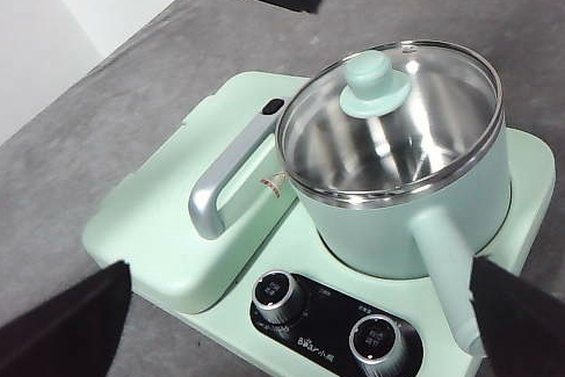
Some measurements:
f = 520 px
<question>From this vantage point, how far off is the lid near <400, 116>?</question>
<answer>34.6 centimetres from the camera.</answer>
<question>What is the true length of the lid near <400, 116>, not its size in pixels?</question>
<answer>Roughly 15.5 centimetres.</answer>
